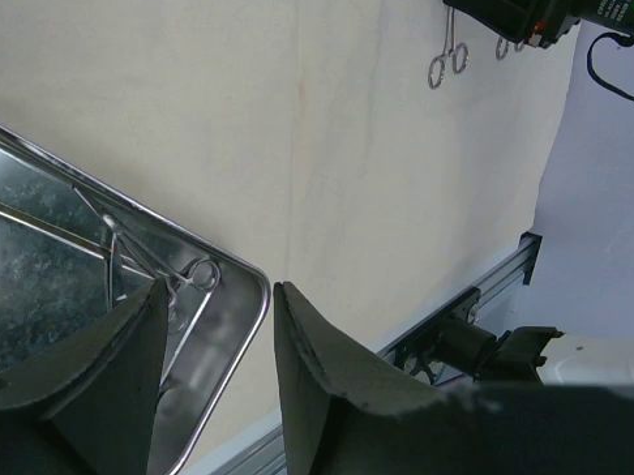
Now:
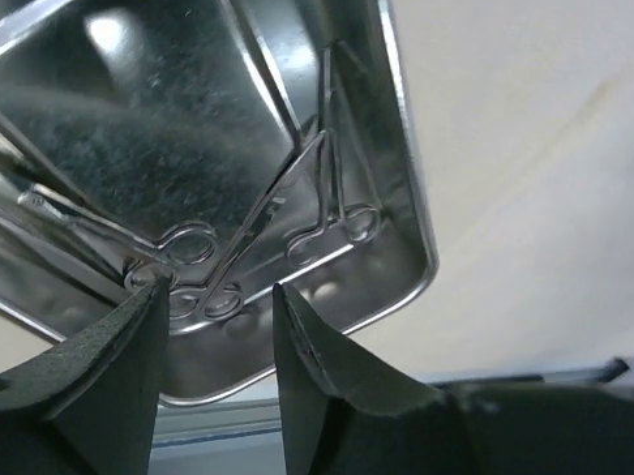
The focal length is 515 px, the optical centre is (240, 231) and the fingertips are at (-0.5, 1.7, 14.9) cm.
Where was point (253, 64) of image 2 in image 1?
[30, 227]
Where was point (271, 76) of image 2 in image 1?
[50, 225]
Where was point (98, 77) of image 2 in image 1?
out of view
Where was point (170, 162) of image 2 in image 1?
[17, 322]
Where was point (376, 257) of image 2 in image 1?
[231, 291]
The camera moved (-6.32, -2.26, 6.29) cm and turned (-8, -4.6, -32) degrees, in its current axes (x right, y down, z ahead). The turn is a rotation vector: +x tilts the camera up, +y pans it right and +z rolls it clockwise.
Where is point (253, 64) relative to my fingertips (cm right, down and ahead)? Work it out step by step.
In image 1: (30, 227)
Lens distortion: small
Without the rotation = (30, 227) rotated by (8, 4.6, 32) degrees = (123, 59)
Shift in x = 123 - 253 = -130 px
Pixels from centre = 123 - 240 = -117 px
Depth = (focal length * move right - pixels from centre * move ahead) / shift = (515 * (-6.32) - (-117) * 6.29) / (-130) = (-3254.8 - (-735.93)) / (-130) = -2518.87 / (-130) = 19.4 cm
Right of the camera = (x - centre x) * depth / focal length = (253 - 240) * 19.4 / 515 = 0.5 cm
Down from the camera = (y - centre y) * depth / focal length = (64 - 231) * 19.4 / 515 = -6.3 cm
From the fingertips = (right, down, depth) - fingertips = (0.5, -6.3, 19.4) - (-0.5, 1.7, 14.9) = (1.0, -8.0, 4.5) cm
Would closing now pinch that exact spot? no
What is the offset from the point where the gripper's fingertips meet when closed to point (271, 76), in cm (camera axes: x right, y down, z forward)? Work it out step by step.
In image 1: (50, 225)
Lens distortion: small
Without the rotation = (50, 225) rotated by (8, 4.6, 32) degrees = (141, 68)
Shift in x = 141 - 271 = -130 px
Pixels from centre = 141 - 240 = -99 px
Depth = (focal length * move right - pixels from centre * move ahead) / shift = (515 * (-6.32) - (-99) * 6.29) / (-130) = (-3254.8 - (-622.71)) / (-130) = -2632.09 / (-130) = 20.2 cm
Right of the camera = (x - centre x) * depth / focal length = (271 - 240) * 20.2 / 515 = 1.2 cm
Down from the camera = (y - centre y) * depth / focal length = (76 - 231) * 20.2 / 515 = -6.1 cm
From the fingertips = (right, down, depth) - fingertips = (1.2, -6.1, 20.2) - (-0.5, 1.7, 14.9) = (1.7, -7.8, 5.3) cm
Would closing now pinch that exact spot? no
